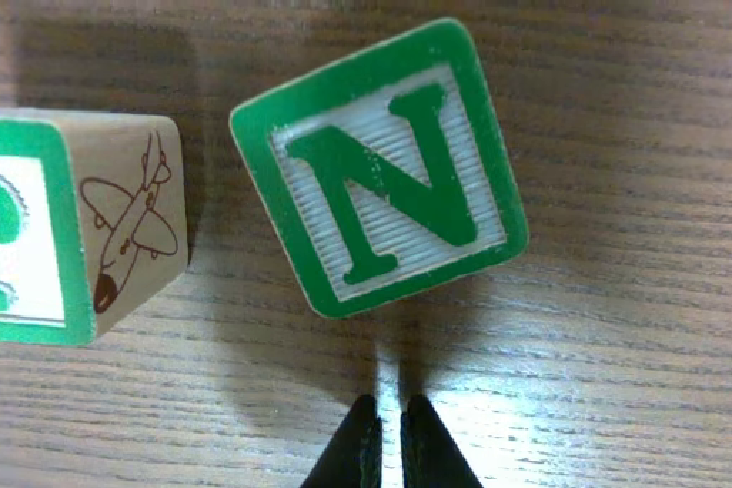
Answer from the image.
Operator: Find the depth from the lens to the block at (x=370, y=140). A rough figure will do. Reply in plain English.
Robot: The camera sees the block at (x=370, y=140) at a depth of 2in.
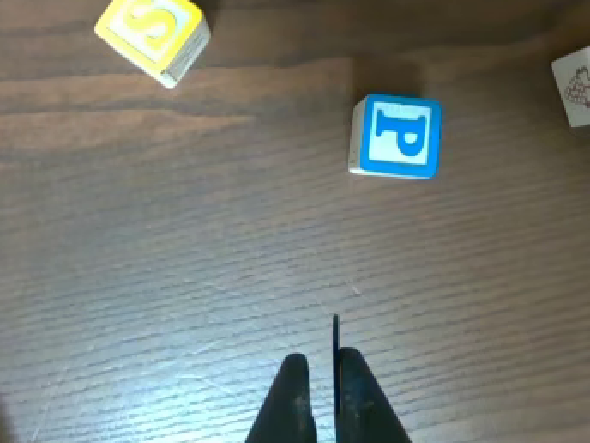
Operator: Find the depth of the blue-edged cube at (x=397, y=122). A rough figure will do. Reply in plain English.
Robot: The camera sees the blue-edged cube at (x=397, y=122) at a depth of 8in.
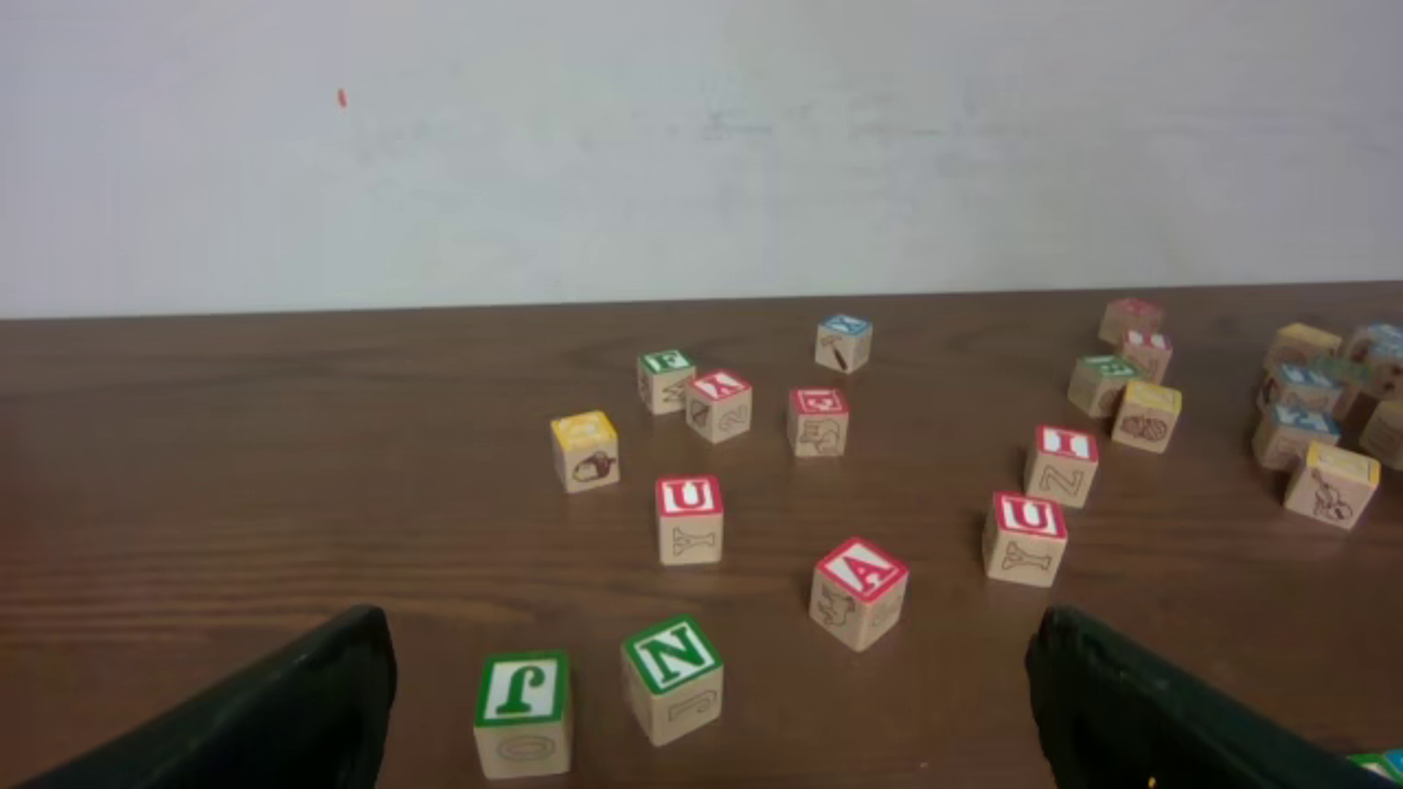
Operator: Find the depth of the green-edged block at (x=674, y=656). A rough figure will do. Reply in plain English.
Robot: The camera sees the green-edged block at (x=674, y=656) at a depth of 10in.
